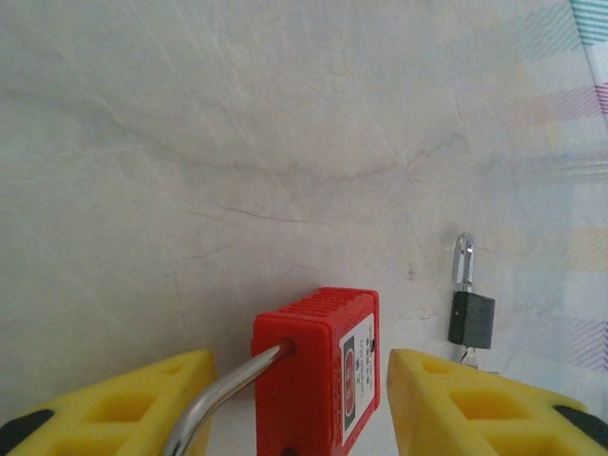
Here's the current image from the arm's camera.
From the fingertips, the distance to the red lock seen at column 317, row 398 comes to 0.010 m.
